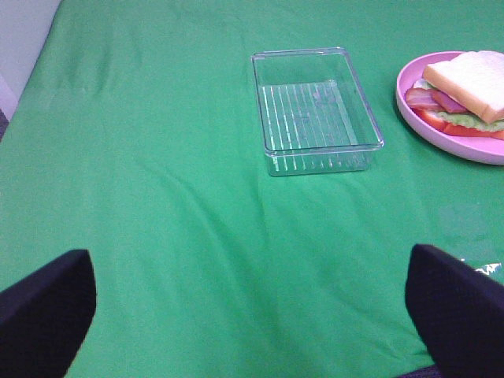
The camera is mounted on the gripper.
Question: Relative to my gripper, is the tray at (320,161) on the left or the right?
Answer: right

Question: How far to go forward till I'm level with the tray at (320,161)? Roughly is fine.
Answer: 13 inches

